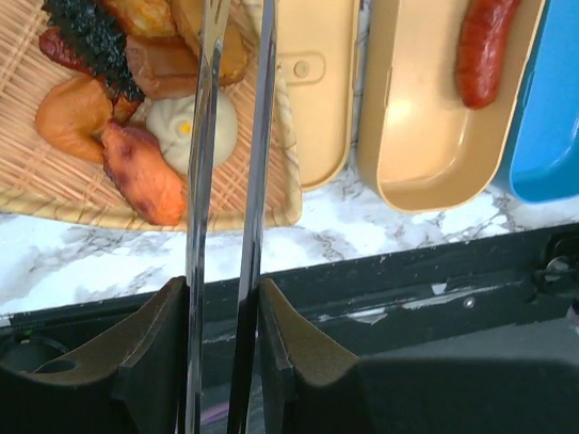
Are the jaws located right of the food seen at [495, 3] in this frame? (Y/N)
N
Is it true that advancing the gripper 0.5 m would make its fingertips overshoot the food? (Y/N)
Y
